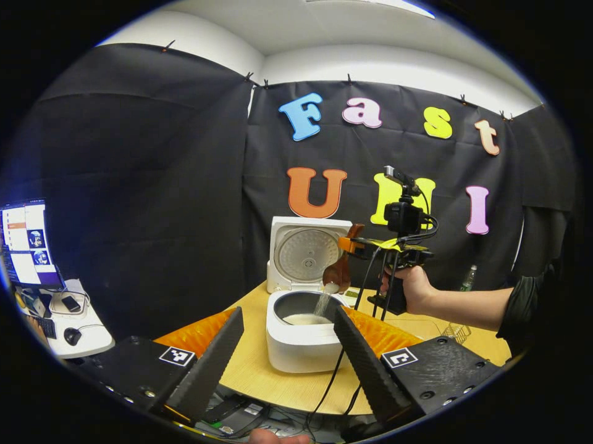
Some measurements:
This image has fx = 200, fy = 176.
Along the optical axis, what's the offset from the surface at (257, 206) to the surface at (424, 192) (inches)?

Approx. -8.6in.

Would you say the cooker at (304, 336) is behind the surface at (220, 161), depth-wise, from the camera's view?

No.

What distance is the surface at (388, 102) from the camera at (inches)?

Approx. 31.9in.

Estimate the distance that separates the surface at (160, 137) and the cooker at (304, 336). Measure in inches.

Approx. 34.7in.

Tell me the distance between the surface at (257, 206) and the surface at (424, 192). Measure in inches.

Approx. 34.8in.

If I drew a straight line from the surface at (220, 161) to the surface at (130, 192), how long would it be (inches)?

Approx. 18.6in.

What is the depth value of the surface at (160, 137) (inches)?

Approx. 22.7in.

